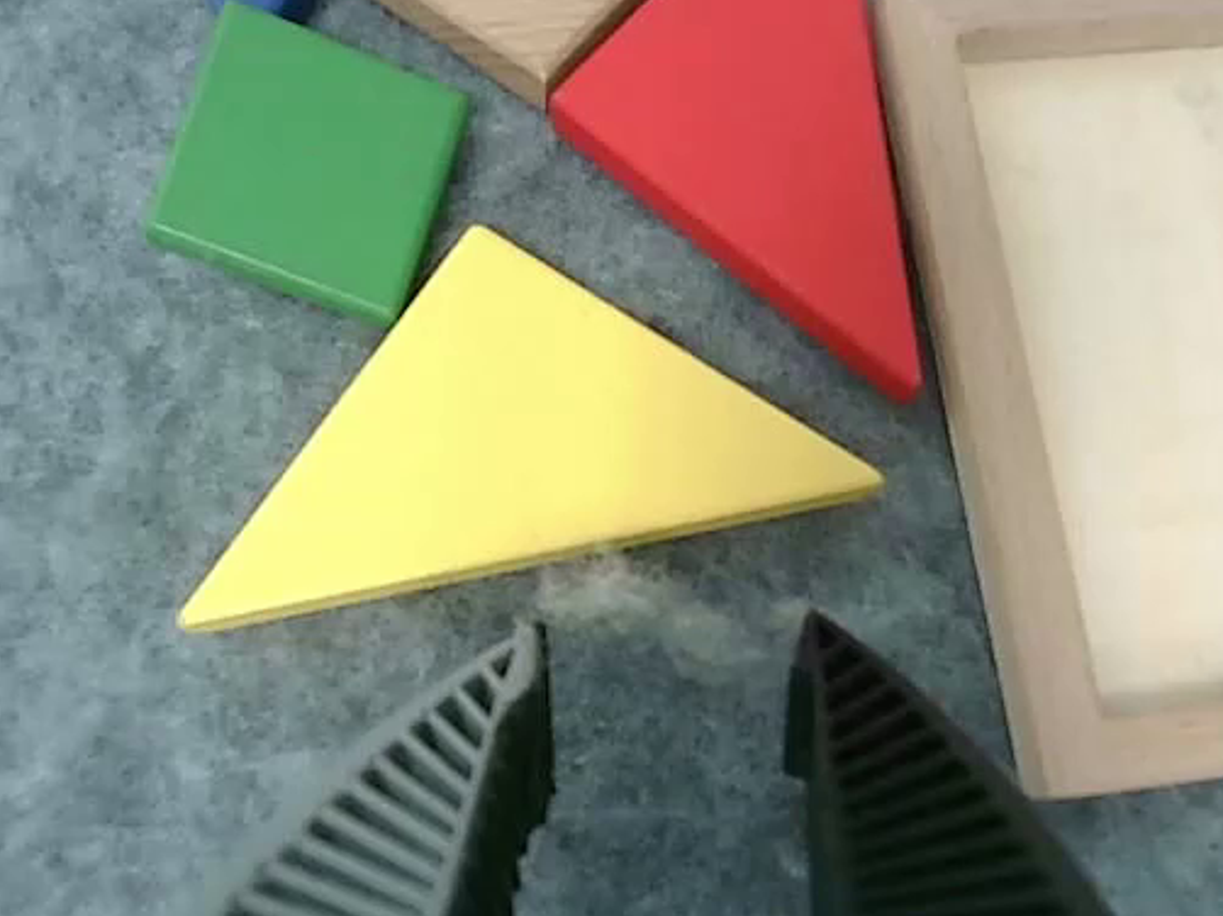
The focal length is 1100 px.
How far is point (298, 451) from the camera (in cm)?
15.6
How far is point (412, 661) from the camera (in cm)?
15.1
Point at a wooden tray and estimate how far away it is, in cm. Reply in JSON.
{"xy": [965, 386], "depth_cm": 16.0}
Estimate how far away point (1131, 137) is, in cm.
17.3
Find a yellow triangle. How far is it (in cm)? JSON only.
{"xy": [515, 447], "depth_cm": 14.8}
